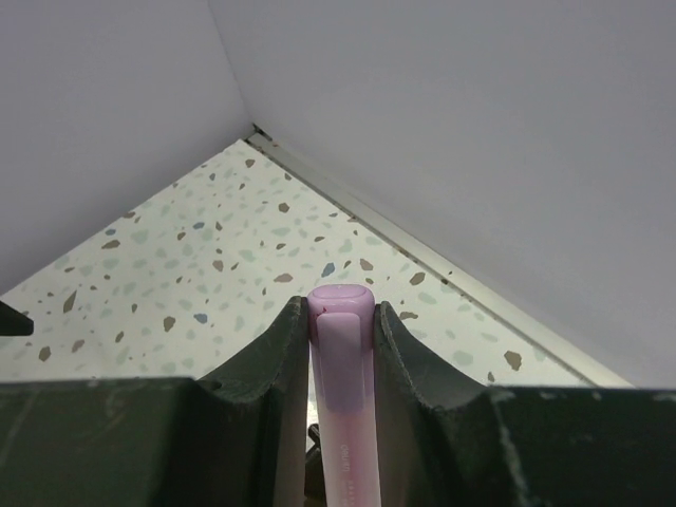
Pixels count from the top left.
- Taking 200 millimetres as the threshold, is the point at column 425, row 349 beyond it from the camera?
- No.
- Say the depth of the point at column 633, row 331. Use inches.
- It's 13.4 inches away.
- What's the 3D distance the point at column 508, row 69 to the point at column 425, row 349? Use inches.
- Close to 10.0 inches.
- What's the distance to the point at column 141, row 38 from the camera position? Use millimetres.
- About 516 millimetres from the camera.
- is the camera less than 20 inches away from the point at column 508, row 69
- Yes.
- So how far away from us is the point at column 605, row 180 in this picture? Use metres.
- Somewhere near 0.277 metres.
